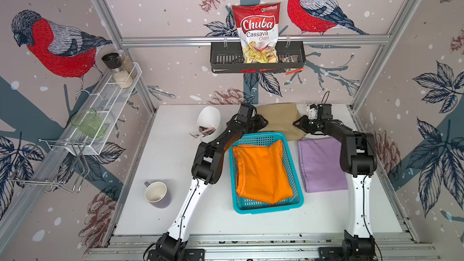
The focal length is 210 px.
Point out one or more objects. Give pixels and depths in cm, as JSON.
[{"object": "clear spice jar", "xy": [128, 64], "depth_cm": 87.1}, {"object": "red cassava chips bag", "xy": [259, 41], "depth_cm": 85.4}, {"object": "black lid spice jar", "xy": [122, 80], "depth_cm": 84.4}, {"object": "small red snack packet", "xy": [299, 69], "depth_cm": 92.1}]
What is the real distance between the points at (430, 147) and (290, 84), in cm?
66.3
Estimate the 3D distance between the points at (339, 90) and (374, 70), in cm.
20.6
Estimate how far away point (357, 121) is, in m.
1.230
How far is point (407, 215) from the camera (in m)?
0.893
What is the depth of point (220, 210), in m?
0.865
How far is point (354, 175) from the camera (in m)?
0.667
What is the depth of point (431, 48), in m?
0.762
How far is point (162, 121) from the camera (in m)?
1.212
